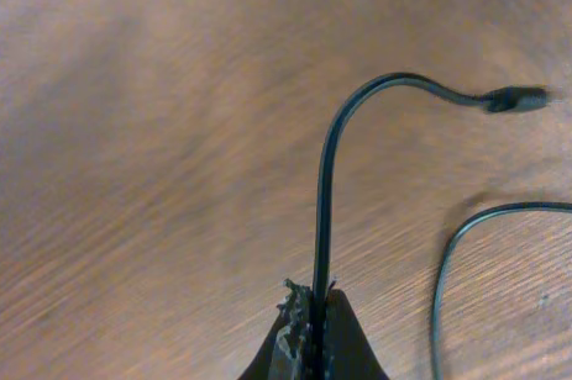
### What is the Euclidean distance from the gripper fingertips to the small plug?
about 118 mm

